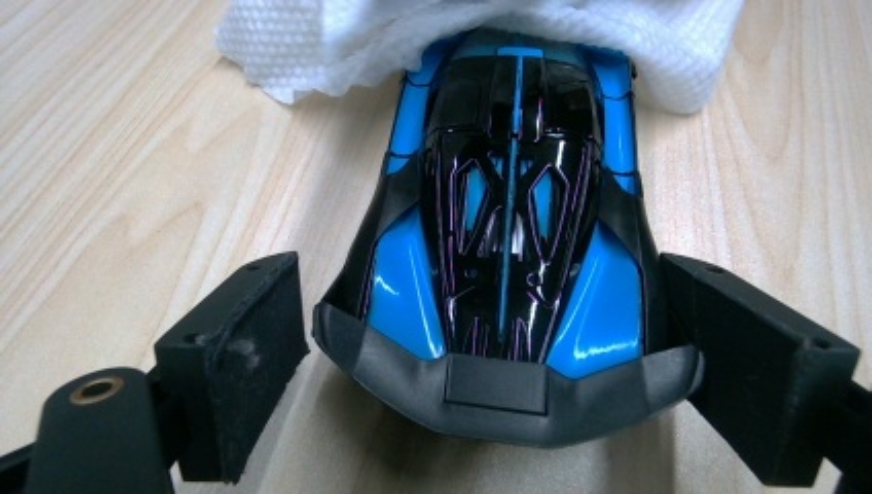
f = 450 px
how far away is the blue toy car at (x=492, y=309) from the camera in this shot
about 86 mm

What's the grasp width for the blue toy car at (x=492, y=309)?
about 61 mm

